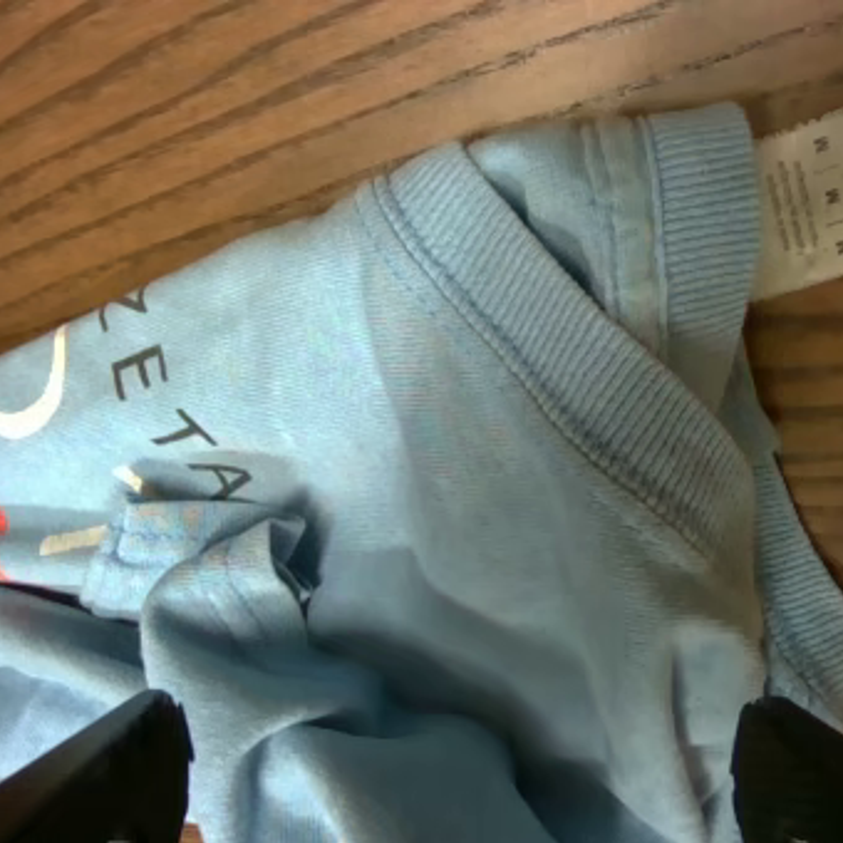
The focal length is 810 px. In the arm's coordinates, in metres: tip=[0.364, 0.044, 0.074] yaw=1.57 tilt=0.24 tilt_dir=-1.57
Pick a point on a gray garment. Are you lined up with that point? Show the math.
Gray garment: at (353, 494)
Going straight down, the gripper lands at: (527, 531)
Offset right in the picture ≈ -0.039 m
Offset up in the picture ≈ -0.007 m (measured parallel to the ground, though from here the point appears above the landing spot)
Picture right, in the arm's axes = (cos(yaw), sin(yaw)) = (cos(1.57), sin(1.57)) = (0.001, 1.000)
Picture up, in the arm's axes = (-sin(yaw), cos(yaw)) = (-1.000, 0.001)
Move = offset right × picture right + offset up × picture up = -0.039 × (0.001, 1.000) + (-0.007) × (-1.000, 0.001) = (0.007, -0.039) m
New position = tip + move = (0.364, 0.044) + (0.007, -0.039) = (0.371, 0.005) m
Length of the move = √(0.007² + (-0.039)²) = 0.040 m
Lined up (within 0.02 m)? 0.040 ≥ 0.02, so no
